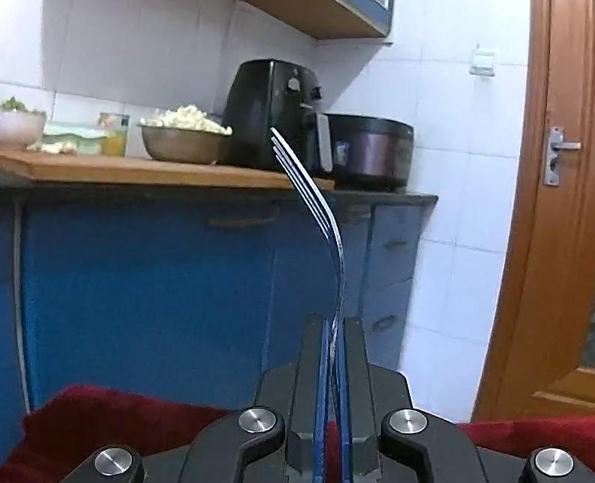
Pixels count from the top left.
> Estimate depth: pixel x=425, y=207. Measure in m.
about 1.46 m
> Camera-to-pixel x=400, y=195 range, in m?
about 1.23 m
> In three-dimensional space, how far apart are pixel x=285, y=22 and pixel x=572, y=123, in m?
about 1.00 m
> the depth at pixel x=572, y=123, in m?
about 1.17 m
> Check whether the distance from the camera to pixel x=401, y=170 is below 2 m. Yes or no?
yes
> Pixel x=79, y=204 vs pixel x=285, y=22: is the first one farther from the camera? Yes or no?
no
